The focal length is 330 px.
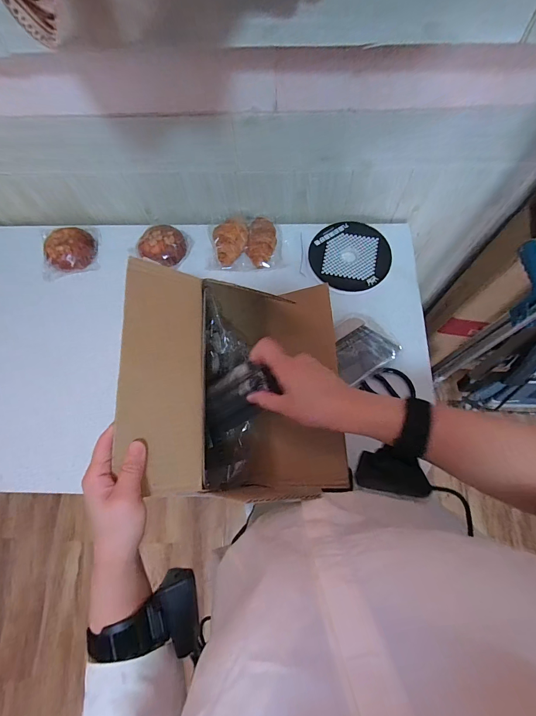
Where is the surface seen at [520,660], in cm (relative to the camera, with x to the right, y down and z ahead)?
(11.9, 14.3, 15.8)

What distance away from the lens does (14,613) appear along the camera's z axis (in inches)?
45.46

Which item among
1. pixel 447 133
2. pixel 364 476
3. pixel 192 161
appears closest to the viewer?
pixel 364 476

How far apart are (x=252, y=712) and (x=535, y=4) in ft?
2.38

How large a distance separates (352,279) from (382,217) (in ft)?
0.59

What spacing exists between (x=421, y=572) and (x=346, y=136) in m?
0.66

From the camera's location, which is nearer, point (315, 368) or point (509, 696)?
point (509, 696)

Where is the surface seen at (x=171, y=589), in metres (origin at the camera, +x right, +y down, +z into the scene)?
(-0.096, 0.229, 0.330)

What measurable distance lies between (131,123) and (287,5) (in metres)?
0.33

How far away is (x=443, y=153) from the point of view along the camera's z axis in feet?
2.03

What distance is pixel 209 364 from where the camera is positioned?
0.55 m

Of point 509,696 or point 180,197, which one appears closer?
point 509,696

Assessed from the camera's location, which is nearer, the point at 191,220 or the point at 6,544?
the point at 191,220

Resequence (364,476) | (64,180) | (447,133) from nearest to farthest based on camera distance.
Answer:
1. (364,476)
2. (447,133)
3. (64,180)

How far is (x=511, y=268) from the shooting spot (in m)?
0.78

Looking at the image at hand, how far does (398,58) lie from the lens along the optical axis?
47.1cm

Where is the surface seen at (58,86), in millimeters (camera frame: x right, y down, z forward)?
(-341, -442, 544)

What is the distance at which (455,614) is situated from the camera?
18.1 cm

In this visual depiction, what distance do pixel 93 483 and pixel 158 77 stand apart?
1.861 ft

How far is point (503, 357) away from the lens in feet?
3.11

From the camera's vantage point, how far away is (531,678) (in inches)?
5.97

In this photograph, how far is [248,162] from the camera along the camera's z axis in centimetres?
64.7

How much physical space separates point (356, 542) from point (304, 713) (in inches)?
4.06
